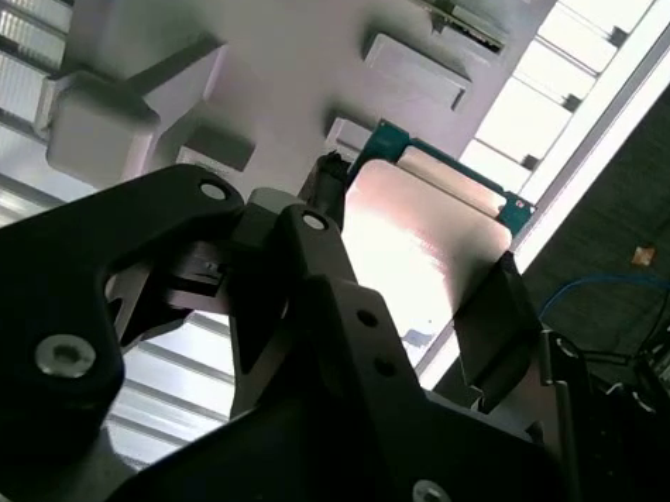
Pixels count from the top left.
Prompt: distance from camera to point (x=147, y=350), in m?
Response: 0.411

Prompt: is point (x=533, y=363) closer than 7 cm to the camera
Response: no

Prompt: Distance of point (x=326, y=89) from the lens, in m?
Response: 0.305

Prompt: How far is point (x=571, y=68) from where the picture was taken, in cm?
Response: 30.0

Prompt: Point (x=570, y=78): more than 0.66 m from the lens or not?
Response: no

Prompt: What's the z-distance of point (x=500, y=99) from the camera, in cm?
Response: 30.7

